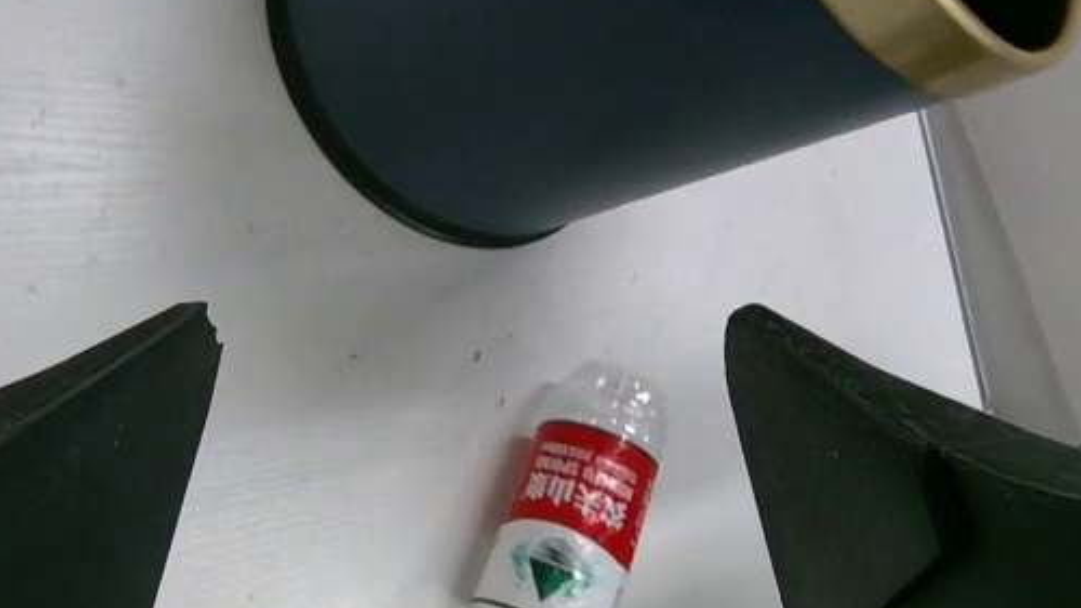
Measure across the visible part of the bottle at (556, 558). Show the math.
True size: about 6.1 cm
Edges: (496, 540), (624, 578)
Size in the image = sqrt((624 - 496)^2 + (578 - 540)^2) = 134 px
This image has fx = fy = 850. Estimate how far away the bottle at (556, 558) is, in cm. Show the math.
Depth = focal length * true size / size in the image = 850 * 6.1 / 134 = 38.7 cm
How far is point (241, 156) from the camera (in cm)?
37.2
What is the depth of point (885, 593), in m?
0.089
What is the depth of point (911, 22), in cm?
22.7
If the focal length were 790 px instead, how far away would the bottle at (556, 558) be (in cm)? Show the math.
Depth = focal length * true size / size in the image = 790 * 6.1 / 134 = 36.0 cm
